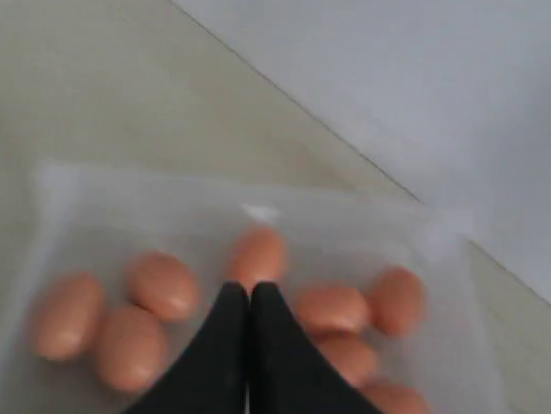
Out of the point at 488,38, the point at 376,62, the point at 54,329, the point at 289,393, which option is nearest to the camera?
the point at 289,393

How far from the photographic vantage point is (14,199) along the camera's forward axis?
421 mm

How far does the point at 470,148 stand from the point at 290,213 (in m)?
0.17

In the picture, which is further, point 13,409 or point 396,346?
point 396,346

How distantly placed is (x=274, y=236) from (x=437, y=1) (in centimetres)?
23.3

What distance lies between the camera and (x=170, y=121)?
20.80 inches

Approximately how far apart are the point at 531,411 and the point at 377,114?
283 mm

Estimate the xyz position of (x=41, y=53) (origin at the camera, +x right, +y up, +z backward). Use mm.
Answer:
(-259, 169, -555)

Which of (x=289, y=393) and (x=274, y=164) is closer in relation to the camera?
(x=289, y=393)

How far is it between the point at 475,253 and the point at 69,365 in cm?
37.3

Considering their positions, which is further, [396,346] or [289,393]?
[396,346]

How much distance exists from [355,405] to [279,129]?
1.646ft

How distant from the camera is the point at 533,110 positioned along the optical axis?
40.9 centimetres

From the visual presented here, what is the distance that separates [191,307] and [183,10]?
17.26 inches

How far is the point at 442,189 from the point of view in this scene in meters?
0.50

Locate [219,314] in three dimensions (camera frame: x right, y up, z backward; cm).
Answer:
(-1.1, -2.1, -10.0)

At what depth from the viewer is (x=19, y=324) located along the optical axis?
353mm

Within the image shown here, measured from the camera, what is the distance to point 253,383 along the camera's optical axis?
10.1 cm

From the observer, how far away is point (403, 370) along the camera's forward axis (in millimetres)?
411

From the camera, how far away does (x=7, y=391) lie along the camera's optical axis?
324mm

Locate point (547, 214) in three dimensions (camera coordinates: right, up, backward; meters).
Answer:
(0.226, -0.006, -0.442)

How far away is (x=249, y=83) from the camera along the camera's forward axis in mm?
607

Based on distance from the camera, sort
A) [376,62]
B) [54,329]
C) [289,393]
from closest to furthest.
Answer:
[289,393] → [54,329] → [376,62]
